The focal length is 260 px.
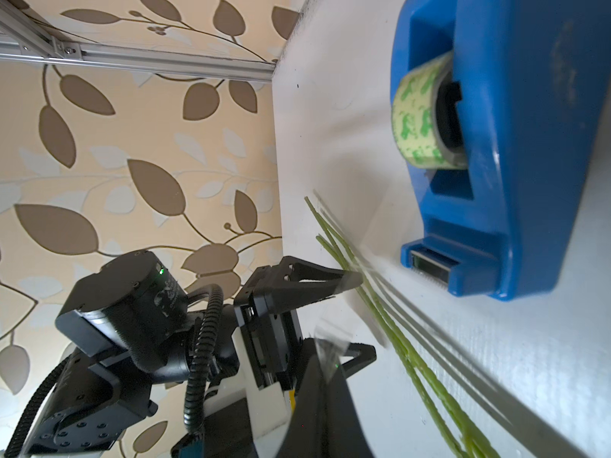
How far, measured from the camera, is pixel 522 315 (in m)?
0.109

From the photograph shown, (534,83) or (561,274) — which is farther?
(561,274)

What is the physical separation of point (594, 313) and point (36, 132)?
85.7cm

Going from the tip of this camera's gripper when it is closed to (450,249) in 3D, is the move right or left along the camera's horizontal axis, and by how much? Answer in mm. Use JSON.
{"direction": "right", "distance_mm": 54}

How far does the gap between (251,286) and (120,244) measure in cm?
59.0

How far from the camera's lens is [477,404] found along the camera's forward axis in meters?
0.138

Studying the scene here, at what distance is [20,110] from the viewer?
565 millimetres

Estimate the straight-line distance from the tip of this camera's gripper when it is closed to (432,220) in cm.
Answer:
7.8

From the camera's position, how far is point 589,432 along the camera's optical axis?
0.091 meters

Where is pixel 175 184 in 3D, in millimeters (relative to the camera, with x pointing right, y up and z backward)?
(-323, 106, -668)

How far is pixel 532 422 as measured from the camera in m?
0.110

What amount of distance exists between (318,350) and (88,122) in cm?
71.5

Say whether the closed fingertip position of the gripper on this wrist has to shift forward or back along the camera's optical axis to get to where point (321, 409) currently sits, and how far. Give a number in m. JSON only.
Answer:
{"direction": "back", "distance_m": 0.027}

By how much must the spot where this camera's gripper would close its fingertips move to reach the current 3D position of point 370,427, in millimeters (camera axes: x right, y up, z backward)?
(63, -147, -175)

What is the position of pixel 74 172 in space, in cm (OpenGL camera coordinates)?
(-51.4, 11.9, -60.8)

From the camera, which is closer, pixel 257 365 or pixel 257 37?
pixel 257 365

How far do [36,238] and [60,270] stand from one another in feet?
0.262

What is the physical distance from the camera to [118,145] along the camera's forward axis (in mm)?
620

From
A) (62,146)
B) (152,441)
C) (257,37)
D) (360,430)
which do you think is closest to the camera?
(360,430)

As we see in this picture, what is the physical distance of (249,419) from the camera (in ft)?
0.542

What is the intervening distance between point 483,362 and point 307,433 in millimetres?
119

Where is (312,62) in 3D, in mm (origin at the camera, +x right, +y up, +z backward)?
(11, 196, -319)

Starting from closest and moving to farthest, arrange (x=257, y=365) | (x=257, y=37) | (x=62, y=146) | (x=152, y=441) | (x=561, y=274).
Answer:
1. (x=561, y=274)
2. (x=257, y=365)
3. (x=257, y=37)
4. (x=62, y=146)
5. (x=152, y=441)

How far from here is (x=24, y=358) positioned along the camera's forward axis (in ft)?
2.121

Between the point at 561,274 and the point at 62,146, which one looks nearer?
the point at 561,274

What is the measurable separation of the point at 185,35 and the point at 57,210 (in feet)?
1.508

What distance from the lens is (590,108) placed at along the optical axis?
7.5cm
